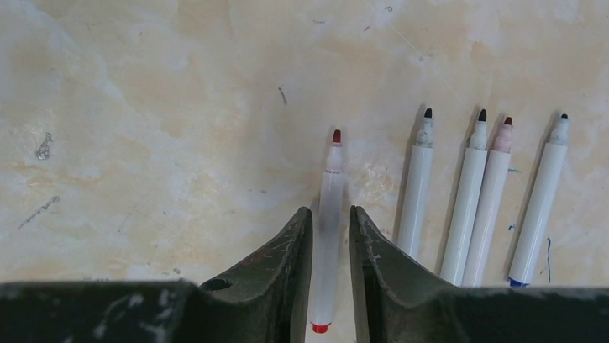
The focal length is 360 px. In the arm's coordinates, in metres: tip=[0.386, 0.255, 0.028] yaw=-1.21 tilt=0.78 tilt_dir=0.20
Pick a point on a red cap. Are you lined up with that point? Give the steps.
Red cap: at (319, 328)
Going straight down, the gripper lands at: (329, 211)
Error right in the image ≈ -0.003 m
Error up in the image ≈ -0.056 m
Image right, in the arm's axes = (cos(yaw), sin(yaw)) = (cos(-1.21), sin(-1.21)) = (0.353, -0.936)
Image up, in the arm's axes = (-sin(yaw), cos(yaw)) = (0.936, 0.353)
Move = error right · image right + error up · image up = -0.003 · (0.353, -0.936) + (-0.056) · (0.936, 0.353) = (-0.053, -0.017) m
Target = tip + move = (0.386, 0.255) + (-0.053, -0.017) = (0.333, 0.238) m
Distance to move = √((-0.053)² + (-0.017)²) = 0.056 m
Lined up (within 0.02 m)? 0.056 ≥ 0.02, so no
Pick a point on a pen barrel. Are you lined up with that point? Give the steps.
Pen barrel: at (421, 155)
Going straight down, the gripper lands at: (329, 211)
Error right in the image ≈ 0.040 m
Error up in the image ≈ 0.023 m
Image right, in the arm's axes = (cos(yaw), sin(yaw)) = (cos(-1.21), sin(-1.21)) = (0.353, -0.936)
Image up, in the arm's axes = (-sin(yaw), cos(yaw)) = (0.936, 0.353)
Move = error right · image right + error up · image up = 0.040 · (0.353, -0.936) + 0.023 · (0.936, 0.353) = (0.036, -0.029) m
Target = tip + move = (0.386, 0.255) + (0.036, -0.029) = (0.422, 0.226) m
Distance to move = √(0.036² + (-0.029)²) = 0.046 m
Lined up (within 0.02 m)? 0.046 ≥ 0.02, so no
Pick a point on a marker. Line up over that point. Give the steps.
Marker: at (557, 145)
Going straight down, the gripper lands at: (329, 211)
Error right in the image ≈ 0.106 m
Error up in the image ≈ 0.028 m
Image right, in the arm's axes = (cos(yaw), sin(yaw)) = (cos(-1.21), sin(-1.21)) = (0.353, -0.936)
Image up, in the arm's axes = (-sin(yaw), cos(yaw)) = (0.936, 0.353)
Move = error right · image right + error up · image up = 0.106 · (0.353, -0.936) + 0.028 · (0.936, 0.353) = (0.064, -0.089) m
Target = tip + move = (0.386, 0.255) + (0.064, -0.089) = (0.450, 0.166) m
Distance to move = √(0.064² + (-0.089)²) = 0.110 m
Lined up before the move (within 0.02 m)? 0.110 ≥ 0.02, so no
